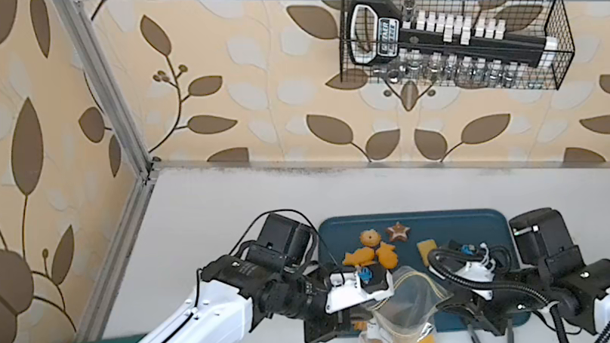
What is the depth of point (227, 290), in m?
0.585
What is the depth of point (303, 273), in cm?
69.8
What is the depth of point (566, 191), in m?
1.251
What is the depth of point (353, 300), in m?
0.718
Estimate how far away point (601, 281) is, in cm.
62.9
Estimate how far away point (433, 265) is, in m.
0.623
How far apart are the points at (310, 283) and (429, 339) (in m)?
0.260
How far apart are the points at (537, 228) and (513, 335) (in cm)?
34.8
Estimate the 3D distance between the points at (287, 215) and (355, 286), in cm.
12.5
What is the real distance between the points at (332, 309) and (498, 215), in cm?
52.6
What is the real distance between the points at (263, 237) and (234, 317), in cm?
13.6
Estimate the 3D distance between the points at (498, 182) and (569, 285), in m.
0.611
